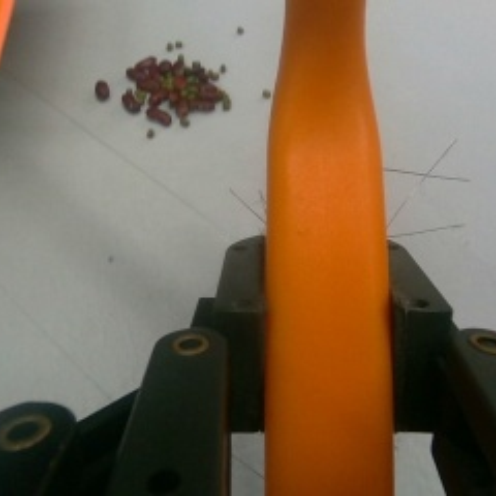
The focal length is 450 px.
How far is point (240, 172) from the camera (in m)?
0.246
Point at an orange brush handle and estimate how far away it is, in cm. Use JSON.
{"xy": [329, 416], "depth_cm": 7.5}
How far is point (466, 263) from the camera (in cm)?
21.9
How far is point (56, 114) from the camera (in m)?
0.268
